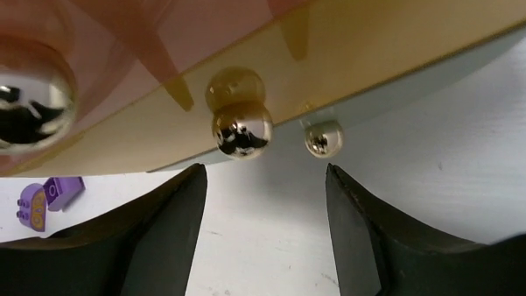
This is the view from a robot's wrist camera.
Measured sideways from the fingers, the position of the purple lego at <61, 190> is 25.9cm to the left.
The axial distance from the jaws to the purple lego at <61, 190> is 12.3cm.
